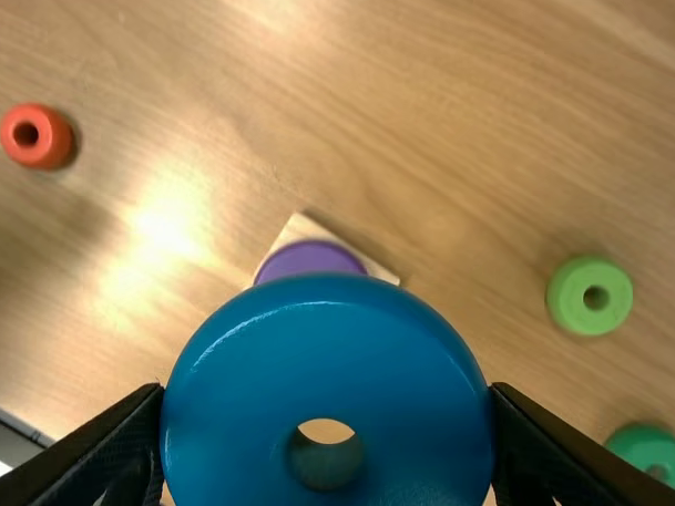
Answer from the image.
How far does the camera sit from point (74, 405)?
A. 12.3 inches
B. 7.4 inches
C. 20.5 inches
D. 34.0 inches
A. 12.3 inches
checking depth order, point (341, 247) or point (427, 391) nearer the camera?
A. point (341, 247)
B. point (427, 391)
B. point (427, 391)
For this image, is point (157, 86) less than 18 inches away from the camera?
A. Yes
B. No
A. Yes
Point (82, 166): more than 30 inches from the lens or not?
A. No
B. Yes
A. No
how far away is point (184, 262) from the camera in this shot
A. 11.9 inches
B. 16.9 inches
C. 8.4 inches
A. 11.9 inches
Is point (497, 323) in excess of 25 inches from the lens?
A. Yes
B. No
B. No
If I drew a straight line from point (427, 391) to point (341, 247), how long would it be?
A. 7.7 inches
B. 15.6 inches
A. 7.7 inches
